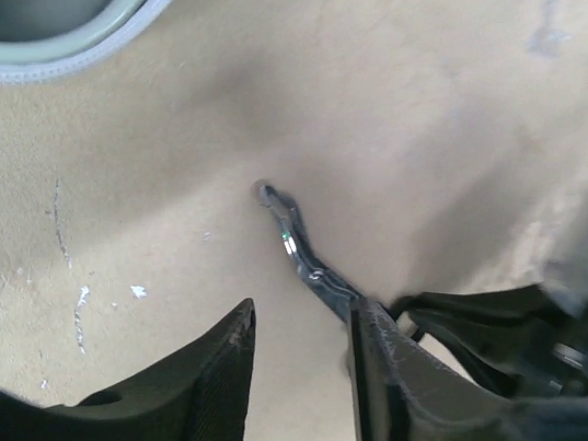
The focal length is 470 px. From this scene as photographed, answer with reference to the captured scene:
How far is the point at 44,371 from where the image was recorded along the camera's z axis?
20.5 cm

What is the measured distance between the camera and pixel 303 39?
21.4cm

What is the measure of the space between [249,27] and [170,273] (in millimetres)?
112

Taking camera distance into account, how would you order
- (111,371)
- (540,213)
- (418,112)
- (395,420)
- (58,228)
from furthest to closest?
(540,213)
(418,112)
(111,371)
(58,228)
(395,420)

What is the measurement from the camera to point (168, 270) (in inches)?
8.50

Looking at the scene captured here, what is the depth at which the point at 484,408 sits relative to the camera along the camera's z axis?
0.210 feet

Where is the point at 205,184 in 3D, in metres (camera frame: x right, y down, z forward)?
(-0.039, -0.016, 0.213)

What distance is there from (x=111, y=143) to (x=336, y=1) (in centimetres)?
11.8

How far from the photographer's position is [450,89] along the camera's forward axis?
0.255 metres

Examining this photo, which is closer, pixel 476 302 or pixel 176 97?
pixel 176 97

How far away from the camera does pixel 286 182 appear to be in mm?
229

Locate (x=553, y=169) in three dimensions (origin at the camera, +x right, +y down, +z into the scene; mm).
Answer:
(179, -36, 309)

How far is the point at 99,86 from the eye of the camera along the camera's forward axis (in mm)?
186

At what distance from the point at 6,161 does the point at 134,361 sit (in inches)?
3.94

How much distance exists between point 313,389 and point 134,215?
0.143 metres

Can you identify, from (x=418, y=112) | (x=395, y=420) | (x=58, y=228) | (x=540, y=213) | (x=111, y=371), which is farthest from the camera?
(x=540, y=213)

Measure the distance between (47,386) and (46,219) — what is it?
73 millimetres

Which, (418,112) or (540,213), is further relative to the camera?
(540,213)

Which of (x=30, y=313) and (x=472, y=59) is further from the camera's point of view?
(x=472, y=59)

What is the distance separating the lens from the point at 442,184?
10.66 inches

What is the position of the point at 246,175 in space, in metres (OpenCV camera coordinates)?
(-0.021, -0.021, 0.220)

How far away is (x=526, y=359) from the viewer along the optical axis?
16.4 centimetres

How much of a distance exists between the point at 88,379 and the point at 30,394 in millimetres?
22
